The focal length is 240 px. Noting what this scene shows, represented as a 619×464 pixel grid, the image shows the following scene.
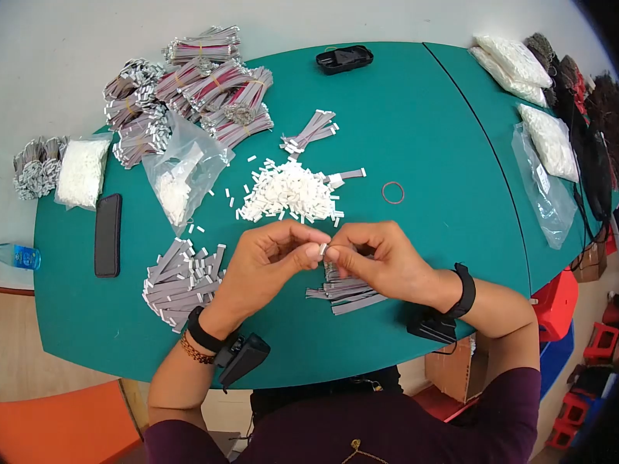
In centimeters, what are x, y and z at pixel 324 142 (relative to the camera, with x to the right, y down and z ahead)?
(2.4, -13.5, 34.3)

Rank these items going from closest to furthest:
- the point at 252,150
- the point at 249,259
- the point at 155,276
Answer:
the point at 249,259, the point at 155,276, the point at 252,150

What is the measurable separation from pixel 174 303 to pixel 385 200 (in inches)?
13.14

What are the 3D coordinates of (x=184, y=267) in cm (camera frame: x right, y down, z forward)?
(-17.2, 5.0, 29.5)

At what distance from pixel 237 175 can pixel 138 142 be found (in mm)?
206

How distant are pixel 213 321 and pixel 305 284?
0.431 feet

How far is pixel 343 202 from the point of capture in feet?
1.078

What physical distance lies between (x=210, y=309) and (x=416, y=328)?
9.10 inches

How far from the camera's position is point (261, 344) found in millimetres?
229

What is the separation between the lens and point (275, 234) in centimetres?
22.9

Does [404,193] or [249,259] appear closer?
[249,259]

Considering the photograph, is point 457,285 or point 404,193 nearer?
point 457,285

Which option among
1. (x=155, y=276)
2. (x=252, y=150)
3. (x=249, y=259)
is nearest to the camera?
(x=249, y=259)

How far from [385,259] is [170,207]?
0.311 m

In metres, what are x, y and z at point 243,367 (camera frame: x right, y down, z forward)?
(-0.066, 0.145, 0.217)

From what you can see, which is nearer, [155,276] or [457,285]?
[457,285]

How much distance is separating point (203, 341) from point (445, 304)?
267mm

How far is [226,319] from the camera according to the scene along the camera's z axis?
214 mm

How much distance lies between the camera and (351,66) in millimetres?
360

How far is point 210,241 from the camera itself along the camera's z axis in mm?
325

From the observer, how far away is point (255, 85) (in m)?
0.304

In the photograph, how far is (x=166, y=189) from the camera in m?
0.325

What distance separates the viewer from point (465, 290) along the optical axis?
0.217 m
